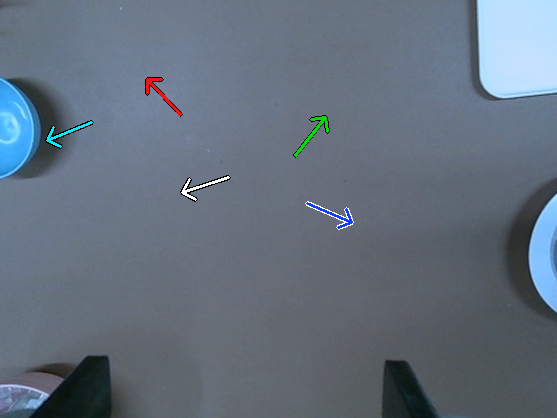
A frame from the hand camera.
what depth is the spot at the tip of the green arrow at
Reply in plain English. Around 624 millimetres.
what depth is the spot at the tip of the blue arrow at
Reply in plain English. 647 millimetres.
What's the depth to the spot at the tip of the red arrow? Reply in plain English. The spot at the tip of the red arrow sits about 621 millimetres away.
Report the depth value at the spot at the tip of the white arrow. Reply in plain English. Estimated at 645 millimetres.
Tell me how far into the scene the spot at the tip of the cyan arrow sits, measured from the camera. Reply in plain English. The spot at the tip of the cyan arrow sits about 637 millimetres away.
